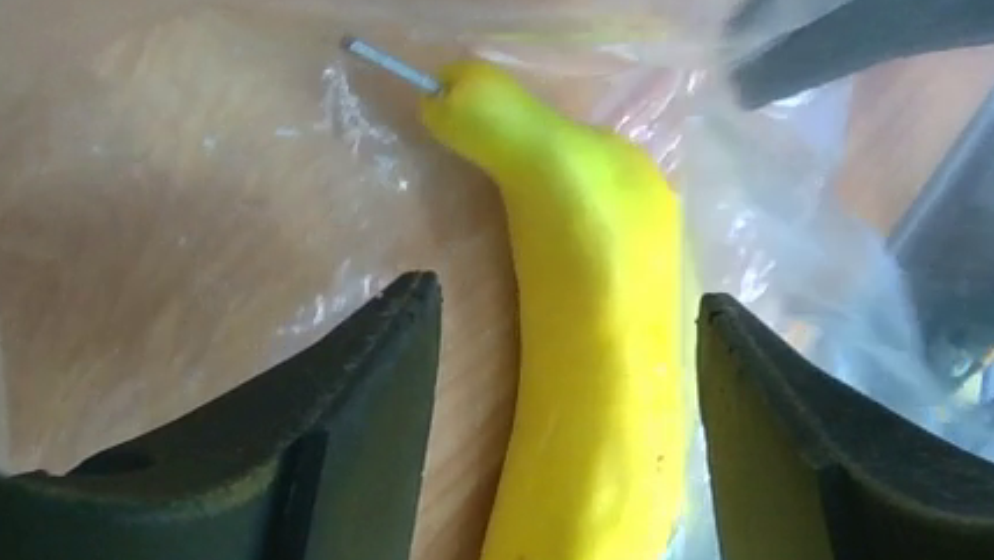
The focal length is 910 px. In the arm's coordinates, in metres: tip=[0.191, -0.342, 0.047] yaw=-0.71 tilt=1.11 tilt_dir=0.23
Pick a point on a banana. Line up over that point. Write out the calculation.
Banana: pixel (588, 505)
Where the gripper would land: (409, 273)
Offset right in the image: about 0.023 m
Offset up in the image: about -0.045 m
Image right, in the arm's axes = (cos(yaw), sin(yaw)) = (cos(-0.71), sin(-0.71)) = (0.758, -0.652)
Image up, in the arm's axes = (-sin(yaw), cos(yaw)) = (0.652, 0.758)
Move = offset right * image right + offset up * image up = 0.023 * (0.758, -0.652) + (-0.045) * (0.652, 0.758) = (-0.012, -0.049) m
Goal = tip + move = (0.191, -0.342) + (-0.012, -0.049) = (0.179, -0.391) m
Length of the move = sqrt((-0.012)^2 + (-0.049)^2) = 0.050 m
Lined up before the move (within 0.02 m)? 0.050 >= 0.02, so no
